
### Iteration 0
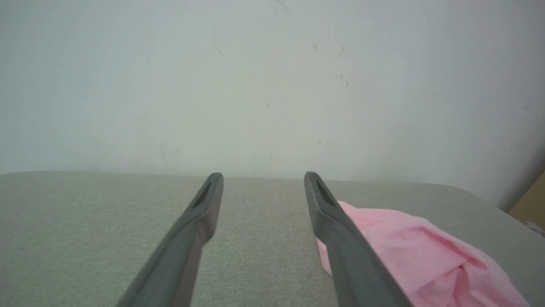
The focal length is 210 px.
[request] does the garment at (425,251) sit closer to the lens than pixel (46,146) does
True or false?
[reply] true
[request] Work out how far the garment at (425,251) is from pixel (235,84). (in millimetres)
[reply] 423
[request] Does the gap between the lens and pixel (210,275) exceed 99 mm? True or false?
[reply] true
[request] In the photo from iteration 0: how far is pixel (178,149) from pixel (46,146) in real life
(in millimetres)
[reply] 293
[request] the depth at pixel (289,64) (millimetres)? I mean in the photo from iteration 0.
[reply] 456

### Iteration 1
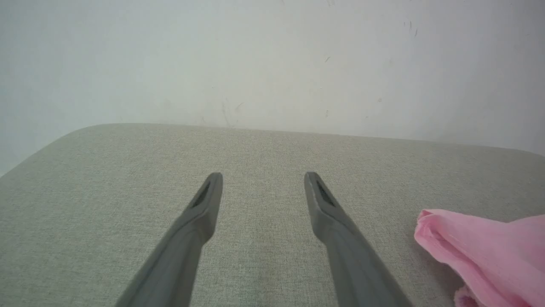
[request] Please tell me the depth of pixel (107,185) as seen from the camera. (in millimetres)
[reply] 249
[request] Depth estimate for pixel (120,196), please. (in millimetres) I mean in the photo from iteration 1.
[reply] 235
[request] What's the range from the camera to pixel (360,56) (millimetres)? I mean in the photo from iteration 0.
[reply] 471
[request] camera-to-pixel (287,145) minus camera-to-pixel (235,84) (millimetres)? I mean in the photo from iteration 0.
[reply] 89
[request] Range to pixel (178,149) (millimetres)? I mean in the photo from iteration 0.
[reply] 508
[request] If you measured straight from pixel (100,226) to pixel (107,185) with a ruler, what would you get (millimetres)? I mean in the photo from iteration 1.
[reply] 66
